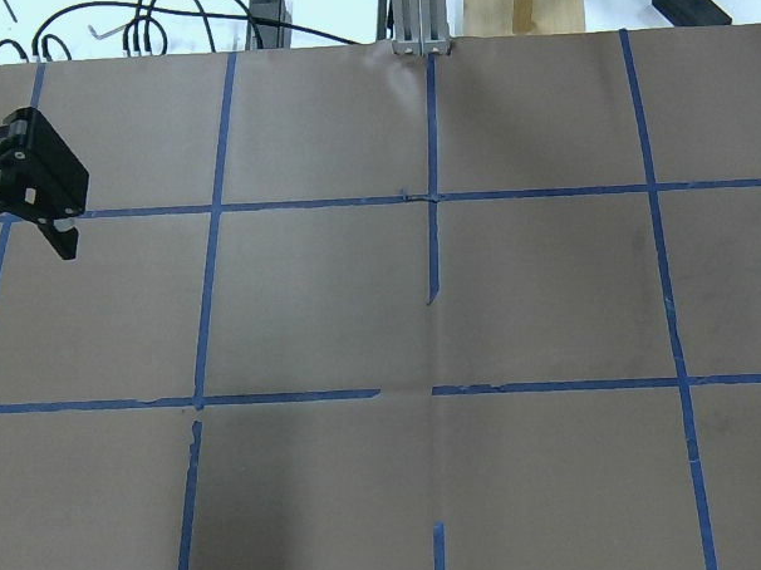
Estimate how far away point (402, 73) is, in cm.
105.2
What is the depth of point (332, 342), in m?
0.913
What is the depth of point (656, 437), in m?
0.852
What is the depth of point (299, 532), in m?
0.831
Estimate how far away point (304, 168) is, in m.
1.009
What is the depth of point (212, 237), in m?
0.981
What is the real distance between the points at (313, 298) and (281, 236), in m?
0.090
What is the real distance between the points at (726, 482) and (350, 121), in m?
0.589
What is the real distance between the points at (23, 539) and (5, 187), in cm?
47.0
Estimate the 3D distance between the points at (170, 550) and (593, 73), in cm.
72.3
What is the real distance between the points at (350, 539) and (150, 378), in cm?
27.6
